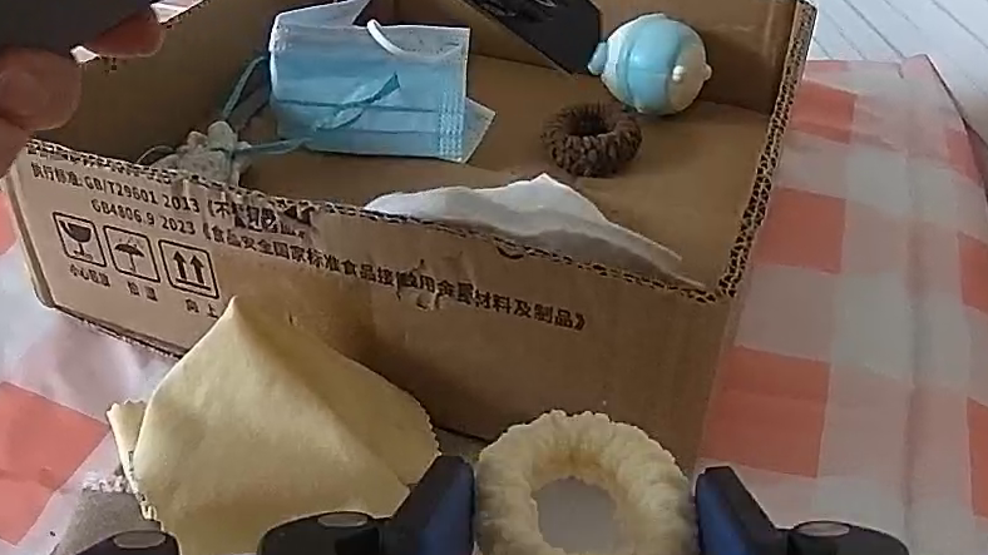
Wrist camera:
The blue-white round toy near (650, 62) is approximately 49 millimeters in width.
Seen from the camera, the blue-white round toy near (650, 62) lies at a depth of 416 millimeters.
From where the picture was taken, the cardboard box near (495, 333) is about 256 millimeters away.
